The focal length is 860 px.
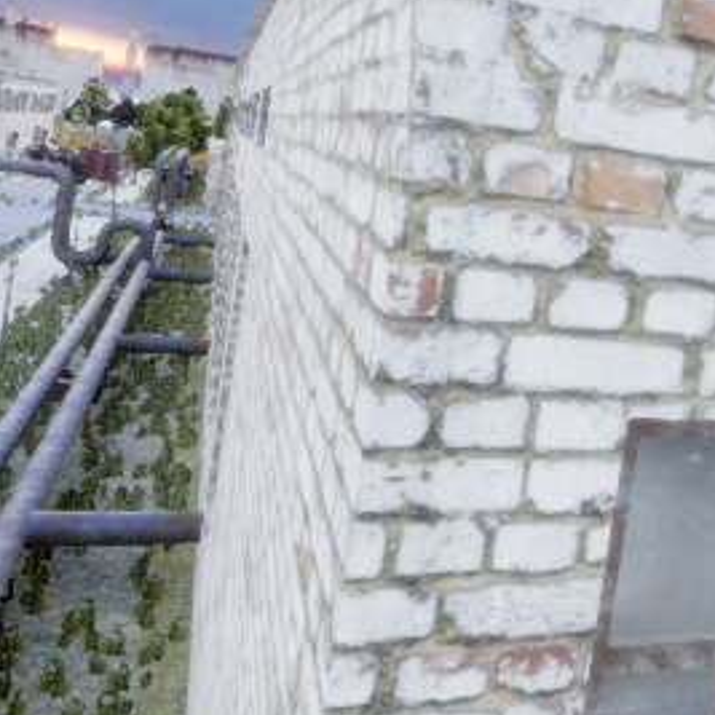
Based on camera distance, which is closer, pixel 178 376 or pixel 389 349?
pixel 389 349

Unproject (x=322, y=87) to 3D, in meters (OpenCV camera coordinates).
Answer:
(-0.25, -1.96, 6.17)

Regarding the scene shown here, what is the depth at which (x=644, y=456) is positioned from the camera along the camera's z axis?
12956 millimetres

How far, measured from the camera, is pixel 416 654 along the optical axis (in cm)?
370

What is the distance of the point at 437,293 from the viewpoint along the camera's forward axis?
3319mm

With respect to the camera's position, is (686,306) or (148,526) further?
(148,526)

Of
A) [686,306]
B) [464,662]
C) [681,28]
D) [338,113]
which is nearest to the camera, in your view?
[681,28]

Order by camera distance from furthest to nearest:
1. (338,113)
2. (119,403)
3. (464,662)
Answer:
1. (119,403)
2. (338,113)
3. (464,662)

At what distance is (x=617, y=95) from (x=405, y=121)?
861 millimetres

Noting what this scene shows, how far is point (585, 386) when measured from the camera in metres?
3.52

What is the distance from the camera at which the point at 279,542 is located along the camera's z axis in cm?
572

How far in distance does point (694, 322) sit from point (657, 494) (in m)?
8.69

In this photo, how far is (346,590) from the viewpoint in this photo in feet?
11.7

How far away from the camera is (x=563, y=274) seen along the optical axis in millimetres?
3373

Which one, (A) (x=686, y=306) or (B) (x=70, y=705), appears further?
(B) (x=70, y=705)

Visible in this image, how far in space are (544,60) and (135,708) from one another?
45.6ft

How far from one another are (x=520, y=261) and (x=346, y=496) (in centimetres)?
117

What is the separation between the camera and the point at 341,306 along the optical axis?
430 centimetres

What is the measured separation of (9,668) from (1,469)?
6.24 m

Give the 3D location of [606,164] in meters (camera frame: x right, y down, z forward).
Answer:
(1.00, -0.77, 3.27)

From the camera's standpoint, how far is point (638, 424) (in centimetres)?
365

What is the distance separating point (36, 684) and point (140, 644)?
5.90 feet

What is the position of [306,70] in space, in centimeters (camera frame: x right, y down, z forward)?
(-45, -255, 759)
